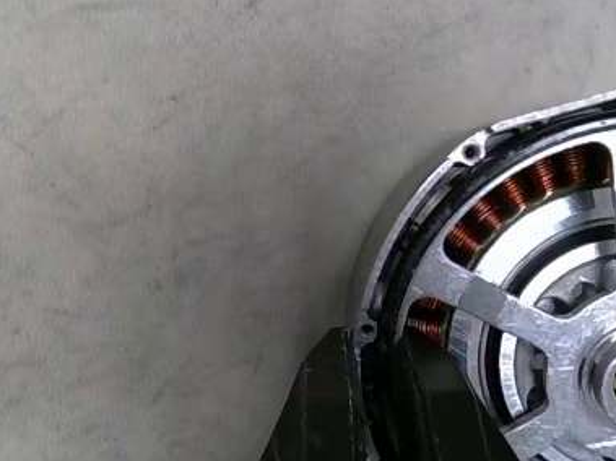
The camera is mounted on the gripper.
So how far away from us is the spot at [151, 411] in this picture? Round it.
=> 0.10 meters
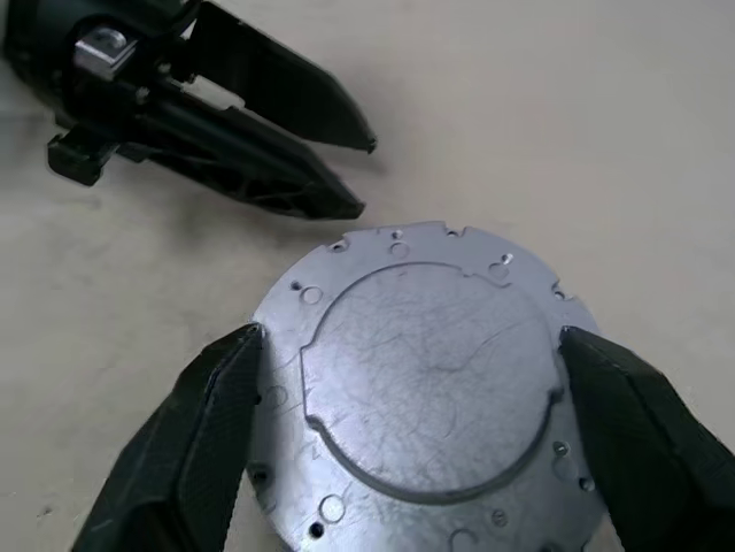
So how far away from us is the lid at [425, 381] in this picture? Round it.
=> 0.10 meters
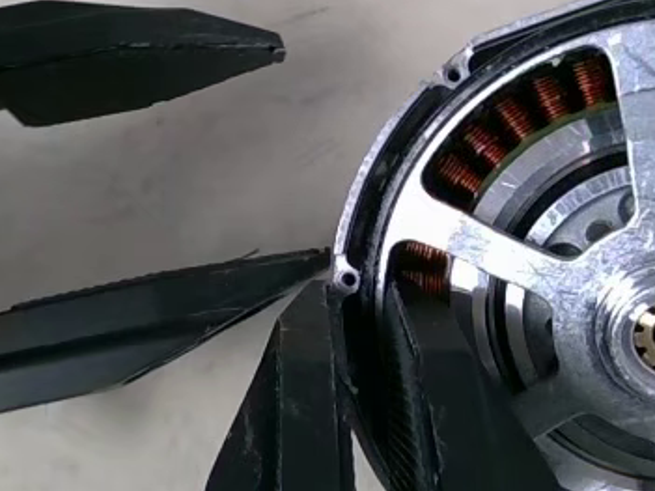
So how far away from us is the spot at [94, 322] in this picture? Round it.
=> 0.11 meters
